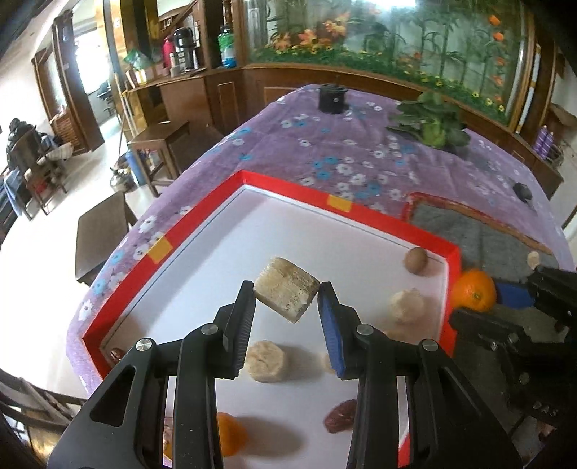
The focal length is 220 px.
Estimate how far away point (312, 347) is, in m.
0.15
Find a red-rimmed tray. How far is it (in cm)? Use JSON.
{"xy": [288, 185], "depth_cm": 23.6}
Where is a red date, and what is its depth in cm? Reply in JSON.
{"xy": [341, 420], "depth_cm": 9.9}
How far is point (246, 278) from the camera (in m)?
0.19
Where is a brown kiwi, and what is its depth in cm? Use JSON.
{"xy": [415, 260], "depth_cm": 17.4}
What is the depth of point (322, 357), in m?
0.14
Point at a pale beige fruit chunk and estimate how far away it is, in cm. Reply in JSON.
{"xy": [286, 294], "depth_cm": 10.4}
